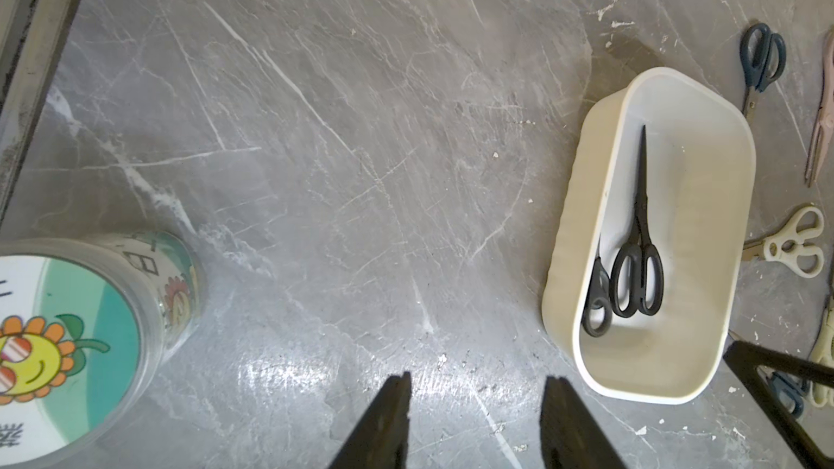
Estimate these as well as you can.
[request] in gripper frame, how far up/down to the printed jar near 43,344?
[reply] It's 0.025 m down.
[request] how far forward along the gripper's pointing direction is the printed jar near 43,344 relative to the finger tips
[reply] Around 0.038 m to go.
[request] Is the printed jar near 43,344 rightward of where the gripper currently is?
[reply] No.
